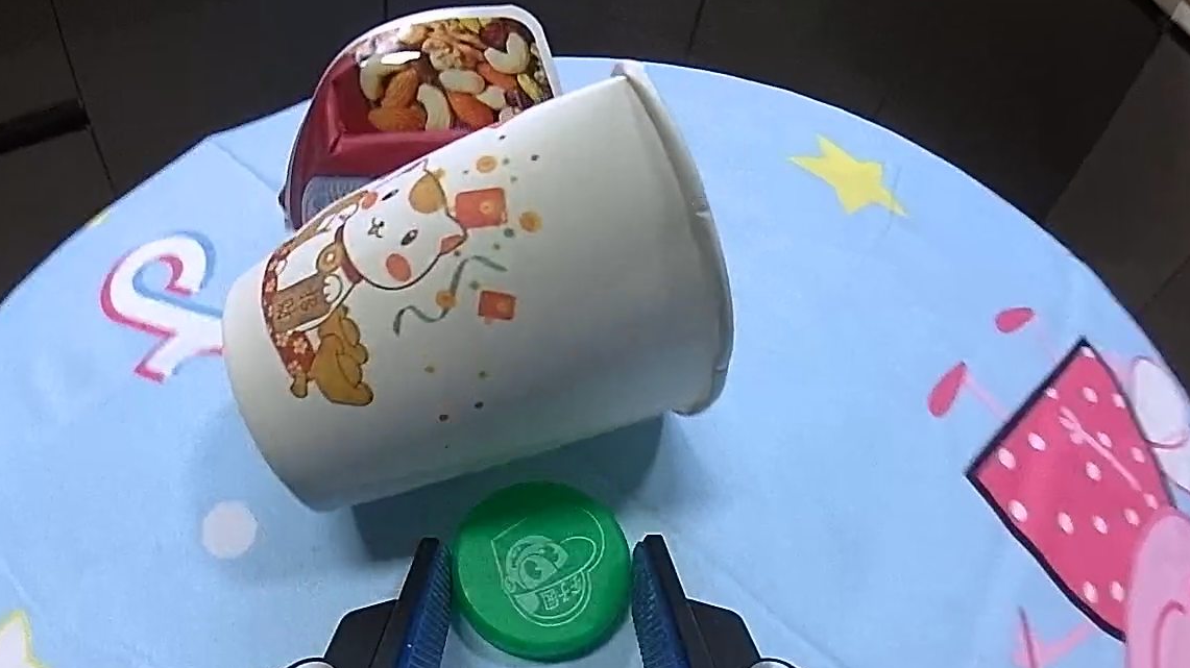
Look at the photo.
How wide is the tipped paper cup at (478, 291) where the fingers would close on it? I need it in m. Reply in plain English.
I'd say 0.053 m.
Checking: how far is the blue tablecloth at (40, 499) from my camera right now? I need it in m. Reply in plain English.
0.121 m or so.
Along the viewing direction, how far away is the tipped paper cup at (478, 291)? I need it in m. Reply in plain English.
Its depth is about 0.092 m.
